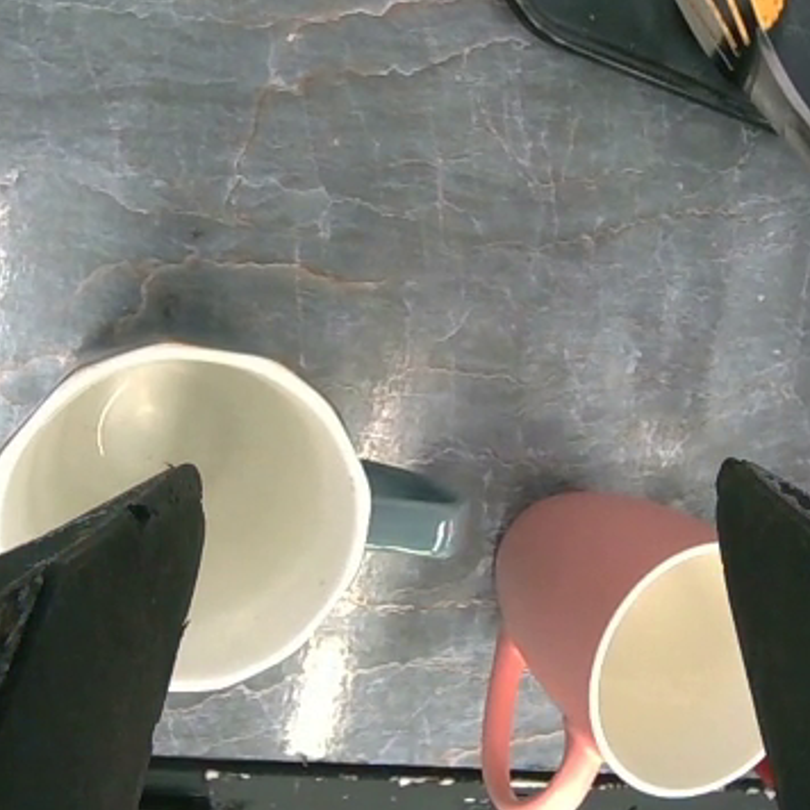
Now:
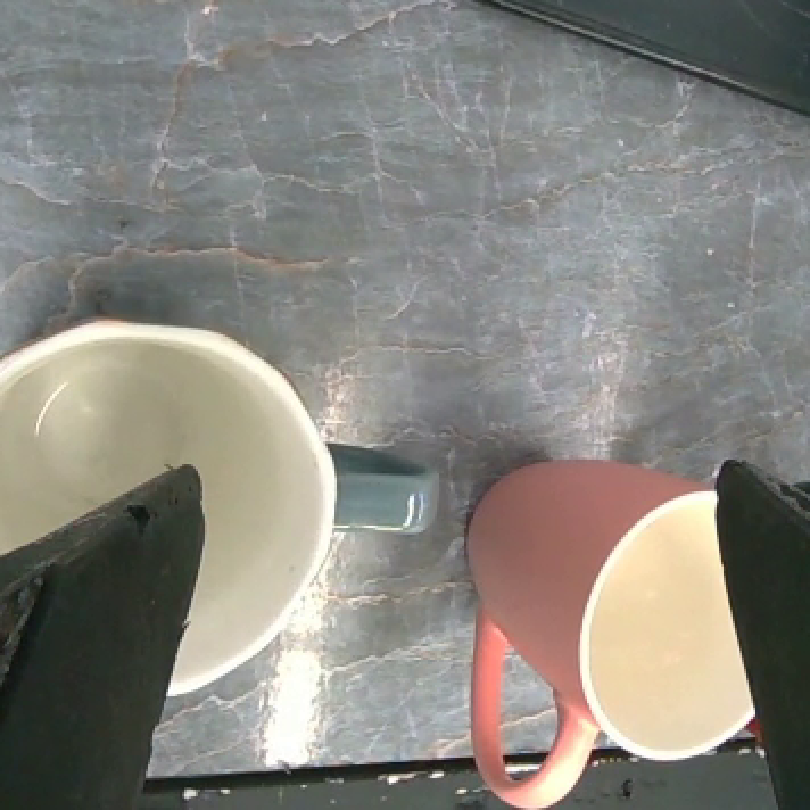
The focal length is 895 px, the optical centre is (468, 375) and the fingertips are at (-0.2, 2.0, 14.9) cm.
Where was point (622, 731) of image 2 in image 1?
[624, 764]
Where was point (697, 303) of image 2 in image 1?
[743, 348]
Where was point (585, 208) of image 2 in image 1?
[640, 247]
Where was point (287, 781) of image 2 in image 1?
[303, 773]
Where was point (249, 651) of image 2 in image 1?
[274, 658]
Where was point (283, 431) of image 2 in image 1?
[323, 448]
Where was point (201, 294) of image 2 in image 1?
[262, 306]
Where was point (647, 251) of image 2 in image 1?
[697, 293]
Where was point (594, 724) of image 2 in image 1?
[597, 754]
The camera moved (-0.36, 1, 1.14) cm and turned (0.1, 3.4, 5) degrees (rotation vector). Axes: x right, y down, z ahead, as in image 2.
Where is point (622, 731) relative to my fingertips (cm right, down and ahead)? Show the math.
Same point in image 1: (624, 764)
Lens distortion: small
Corrected for the turn = (624, 764) rotated by (-0.1, -3.4, -5) degrees = (603, 749)
Parallax in x = 603 − 622 = -19 px
Pixels from centre = 603 − 468 = 135 px
Depth = (focal length × move right − pixels from centre × move ahead) ÷ parallax = (895 × (-0.36) − 135 × 1.14) ÷ (-19) = (-322.2 − 153.9) ÷ (-19) = -476.1 ÷ (-19) = 25.1 cm
Right of the camera = (x − centre x) × depth ÷ focal length = (622 − 468) × 25.1 ÷ 895 = 4.3 cm
Down from the camera = (y − centre y) × depth ÷ focal length = (731 − 375) × 25.1 ÷ 895 = 10.0 cm
Offset = (right, down, depth) − fingertips = (4.3, 10.0, 25.1) − (-0.2, 2.0, 14.9) = (4.5, 8.0, 10.2) cm
Would closing now pinch that exact spot? no
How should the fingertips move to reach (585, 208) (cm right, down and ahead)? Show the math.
Same point in image 1: (640, 247)
Lens distortion: small
Corrected for the turn = (640, 247) rotated by (-0.1, -3.4, -5) degrees = (574, 238)
Parallax in y = 238 − 208 = 30 px
Pixels from centre = 238 − 375 = -137 px
Depth = (focal length × move down − pixels from centre × move ahead) ÷ parallax = (895 × 1 − (-137) × 1.14) ÷ 30 = (895 − (-156.18)) ÷ 30 = 1051.18 ÷ 30 = 35.0 cm
Right of the camera = (x − centre x) × depth ÷ focal length = (585 − 468) × 35.0 ÷ 895 = 4.6 cm
Down from the camera = (y − centre y) × depth ÷ focal length = (208 − 375) × 35.0 ÷ 895 = -6.5 cm
Offset = (right, down, depth) − fingertips = (4.6, -6.5, 35.0) − (-0.2, 2.0, 14.9) = (4.8, -8.5, 20.1) cm
Would closing now pinch that exact spot? no
